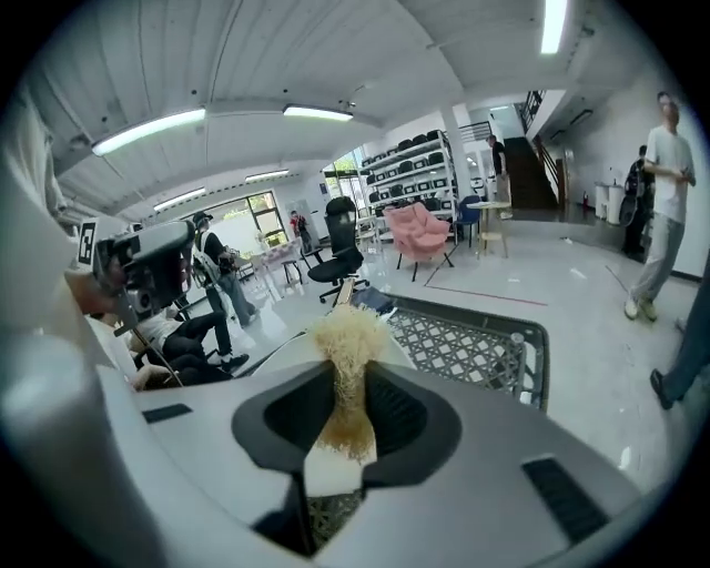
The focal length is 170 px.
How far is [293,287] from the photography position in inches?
117.64

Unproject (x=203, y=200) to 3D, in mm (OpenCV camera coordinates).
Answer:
(-4343, -2351, 3662)

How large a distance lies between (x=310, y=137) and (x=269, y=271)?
9.956 ft

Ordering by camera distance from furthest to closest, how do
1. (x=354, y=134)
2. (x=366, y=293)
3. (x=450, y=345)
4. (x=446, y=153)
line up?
1. (x=354, y=134)
2. (x=446, y=153)
3. (x=366, y=293)
4. (x=450, y=345)

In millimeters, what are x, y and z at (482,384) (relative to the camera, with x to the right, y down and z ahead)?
(246, 197, 242)

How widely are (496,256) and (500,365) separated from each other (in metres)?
2.464

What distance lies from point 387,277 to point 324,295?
0.887m

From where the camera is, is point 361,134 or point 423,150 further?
point 361,134

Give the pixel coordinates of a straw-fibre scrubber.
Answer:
(348, 333)

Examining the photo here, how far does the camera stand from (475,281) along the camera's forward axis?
5.330 feet

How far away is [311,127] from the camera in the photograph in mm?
2552

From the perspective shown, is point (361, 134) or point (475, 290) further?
point (361, 134)

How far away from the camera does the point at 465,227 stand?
9.080 ft

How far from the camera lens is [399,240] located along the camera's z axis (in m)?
2.070

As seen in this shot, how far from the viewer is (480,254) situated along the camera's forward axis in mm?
2132

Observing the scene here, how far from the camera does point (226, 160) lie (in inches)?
99.63

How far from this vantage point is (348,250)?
1605mm

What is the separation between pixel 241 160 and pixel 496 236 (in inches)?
195.42
